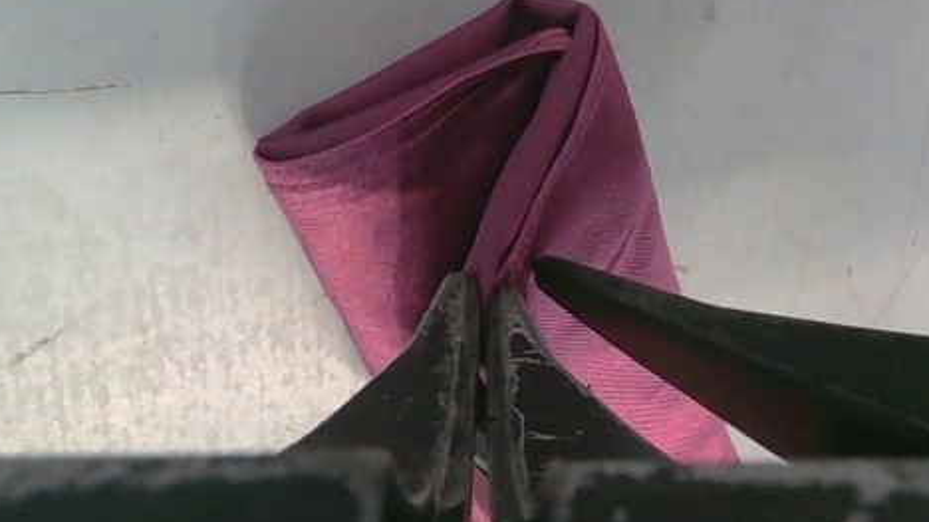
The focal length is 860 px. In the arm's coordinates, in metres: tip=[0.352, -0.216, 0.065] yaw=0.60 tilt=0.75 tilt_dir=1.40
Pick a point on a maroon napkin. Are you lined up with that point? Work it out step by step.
Maroon napkin: pixel (465, 167)
Going straight down, the gripper lands at: (385, 229)
Gap right in the image: about 0.018 m
Gap up in the image: about 0.011 m
Image right, in the arm's axes = (cos(yaw), sin(yaw)) = (cos(0.60), sin(0.60)) = (0.825, 0.565)
Image up, in the arm's axes = (-sin(yaw), cos(yaw)) = (-0.565, 0.825)
Move = gap right * image right + gap up * image up = 0.018 * (0.825, 0.565) + 0.011 * (-0.565, 0.825) = (0.009, 0.019) m
Target = tip + move = (0.352, -0.216) + (0.009, 0.019) = (0.361, -0.197) m
Length of the move = sqrt(0.009^2 + 0.019^2) = 0.021 m
Lined up (within 0.02 m)? 0.021 >= 0.02, so no
